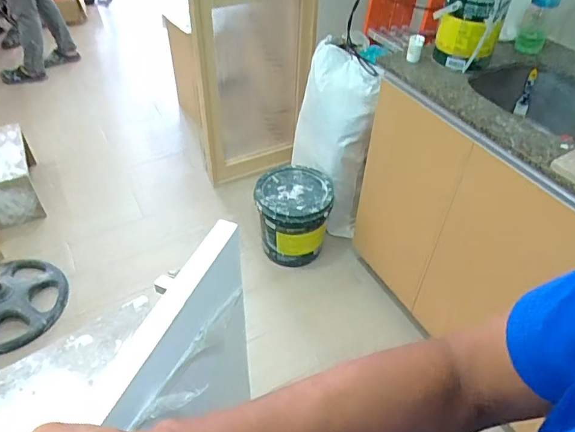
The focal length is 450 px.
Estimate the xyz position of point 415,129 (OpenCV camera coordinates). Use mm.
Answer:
(376, -254, 1311)

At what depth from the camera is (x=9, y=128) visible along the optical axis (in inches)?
80.45

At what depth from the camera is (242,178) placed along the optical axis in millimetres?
2315

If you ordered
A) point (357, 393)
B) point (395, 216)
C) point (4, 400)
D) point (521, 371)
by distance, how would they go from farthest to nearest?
point (395, 216), point (4, 400), point (357, 393), point (521, 371)

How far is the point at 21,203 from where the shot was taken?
75.76 inches

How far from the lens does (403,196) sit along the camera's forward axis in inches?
61.17

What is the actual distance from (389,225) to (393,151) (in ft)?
1.089

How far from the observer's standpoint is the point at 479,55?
1.142m

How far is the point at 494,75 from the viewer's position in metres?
1.223

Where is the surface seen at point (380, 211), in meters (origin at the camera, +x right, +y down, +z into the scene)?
(0.338, -0.016, 1.633)

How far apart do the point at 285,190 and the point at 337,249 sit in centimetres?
36.6

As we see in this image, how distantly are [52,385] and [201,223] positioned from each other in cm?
131.8

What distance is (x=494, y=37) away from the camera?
1.141 meters

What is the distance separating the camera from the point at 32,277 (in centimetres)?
175.0

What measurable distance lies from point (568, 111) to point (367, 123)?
63.2 centimetres

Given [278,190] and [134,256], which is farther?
[134,256]

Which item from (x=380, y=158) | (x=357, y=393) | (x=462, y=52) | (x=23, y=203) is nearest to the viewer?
(x=357, y=393)

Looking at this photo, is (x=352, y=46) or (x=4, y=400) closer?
(x=4, y=400)

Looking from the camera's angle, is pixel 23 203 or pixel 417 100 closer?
pixel 417 100

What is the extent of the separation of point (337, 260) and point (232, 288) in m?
1.367

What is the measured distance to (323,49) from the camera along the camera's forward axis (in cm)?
166.9

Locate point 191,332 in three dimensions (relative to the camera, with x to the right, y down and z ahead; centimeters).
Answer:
(-9.4, 11.3, 44.0)

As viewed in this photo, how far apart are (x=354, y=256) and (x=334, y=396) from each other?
60.87 inches
